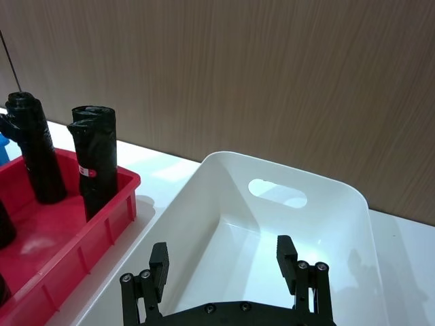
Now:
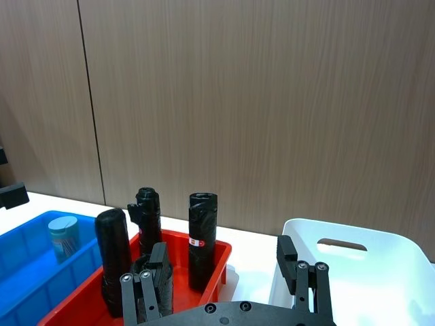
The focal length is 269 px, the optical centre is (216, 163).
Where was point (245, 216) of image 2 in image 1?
[184, 141]
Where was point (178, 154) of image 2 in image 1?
[101, 54]
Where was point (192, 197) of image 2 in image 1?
[76, 111]
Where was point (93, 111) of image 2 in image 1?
out of view
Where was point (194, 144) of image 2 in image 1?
[120, 41]
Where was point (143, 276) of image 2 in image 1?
on the gripper
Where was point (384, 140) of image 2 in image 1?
[366, 56]
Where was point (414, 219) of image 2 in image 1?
[380, 165]
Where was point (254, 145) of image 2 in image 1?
[195, 49]
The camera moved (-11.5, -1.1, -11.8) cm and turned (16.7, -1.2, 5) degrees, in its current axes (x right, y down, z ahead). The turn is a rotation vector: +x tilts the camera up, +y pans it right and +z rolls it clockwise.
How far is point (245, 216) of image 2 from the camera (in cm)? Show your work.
Same point in image 1: (184, 141)
Lens distortion: small
Without the rotation = (184, 141) rotated by (-16.7, 1.2, -5) degrees = (191, 223)
Shift in x = 191 - 245 = -54 px
Pixels from centre = 191 - 216 = -25 px
Depth = (focal length * move right - pixels from centre * move ahead) / shift = (269 * (-11.5) - (-25) * (-11.8)) / (-54) = (-3093.5 - 295) / (-54) = -3388.5 / (-54) = 62.8 cm
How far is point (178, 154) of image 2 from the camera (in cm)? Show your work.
Same point in image 1: (101, 54)
Lens distortion: small
Without the rotation = (101, 54) rotated by (-16.7, 1.2, -5) degrees = (110, 147)
Shift in x = 110 - 178 = -68 px
Pixels from centre = 110 - 216 = -106 px
Depth = (focal length * move right - pixels from centre * move ahead) / shift = (269 * (-11.5) - (-106) * (-11.8)) / (-68) = (-3093.5 - 1250.8) / (-68) = -4344.3 / (-68) = 63.9 cm
